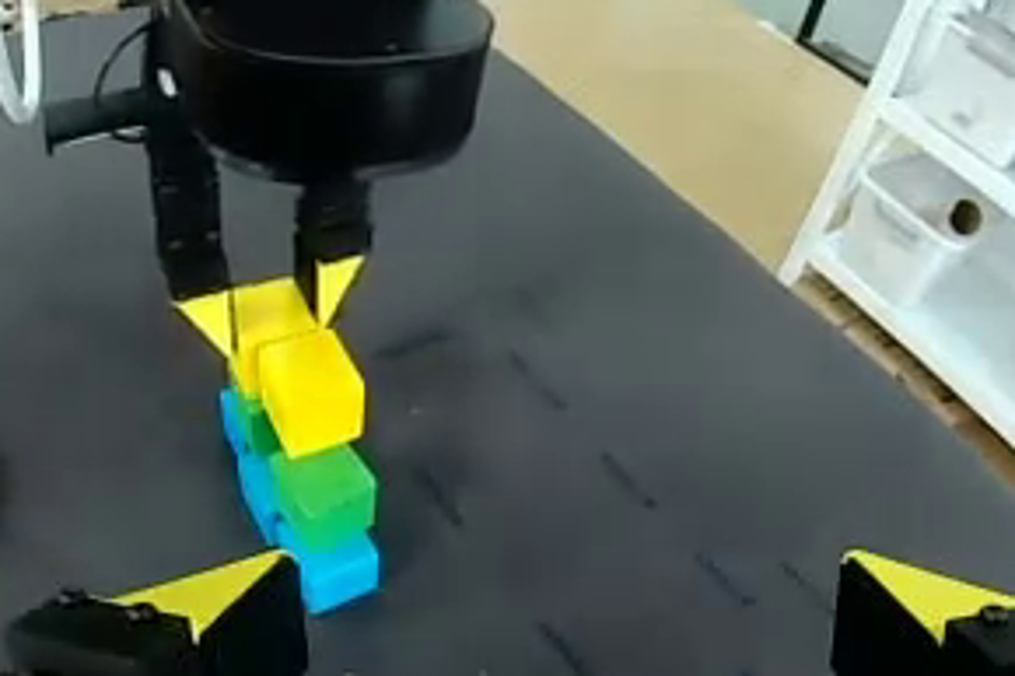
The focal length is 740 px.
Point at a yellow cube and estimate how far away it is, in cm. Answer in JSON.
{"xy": [306, 373], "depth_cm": 24.0}
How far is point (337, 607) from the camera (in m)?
0.266
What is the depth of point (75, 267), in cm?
35.1
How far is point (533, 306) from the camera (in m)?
0.431
